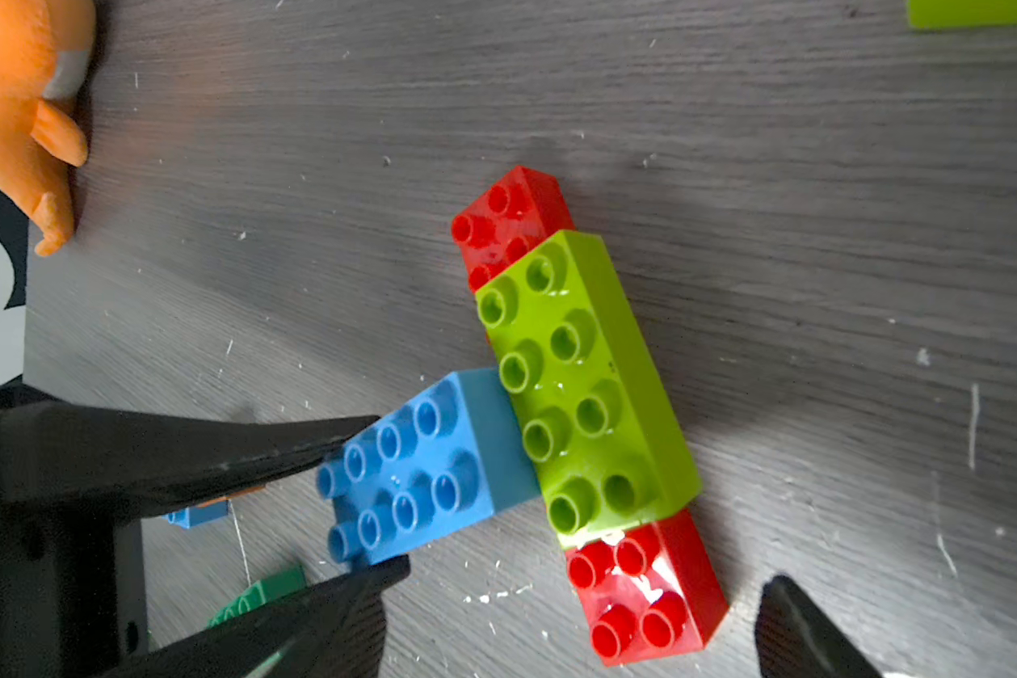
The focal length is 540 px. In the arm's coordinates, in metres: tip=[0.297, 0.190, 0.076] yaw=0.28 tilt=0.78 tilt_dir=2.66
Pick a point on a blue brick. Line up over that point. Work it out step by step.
Blue brick: pixel (432, 470)
Going straight down, the gripper lands at: (718, 502)
Offset right in the picture ≈ -0.054 m
Offset up in the picture ≈ 0.010 m
Picture right, in the arm's axes = (cos(yaw), sin(yaw)) = (cos(0.28), sin(0.28)) = (0.961, 0.276)
Picture up, in the arm's axes = (-sin(yaw), cos(yaw)) = (-0.276, 0.961)
Move = offset right × picture right + offset up × picture up = -0.054 × (0.961, 0.276) + 0.010 × (-0.276, 0.961) = (-0.055, -0.005) m
New position = tip + move = (0.297, 0.190) + (-0.055, -0.005) = (0.242, 0.185) m
Length of the move = √((-0.055)² + (-0.005)²) = 0.055 m
Lined up before the move (within 0.02 m)? 0.055 ≥ 0.02, so no
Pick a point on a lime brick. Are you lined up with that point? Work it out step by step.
Lime brick: pixel (604, 443)
Going straight down, the gripper lands at: (718, 502)
Offset right in the picture ≈ -0.014 m
Offset up in the picture ≈ 0.019 m
Picture right, in the arm's axes = (cos(yaw), sin(yaw)) = (cos(0.28), sin(0.28)) = (0.961, 0.276)
Picture up, in the arm's axes = (-sin(yaw), cos(yaw)) = (-0.276, 0.961)
Move = offset right × picture right + offset up × picture up = -0.014 × (0.961, 0.276) + 0.019 × (-0.276, 0.961) = (-0.019, 0.014) m
New position = tip + move = (0.297, 0.190) + (-0.019, 0.014) = (0.278, 0.204) m
Length of the move = √((-0.019)² + 0.014²) = 0.024 m
Lined up (within 0.02 m)? 0.024 ≥ 0.02, so no
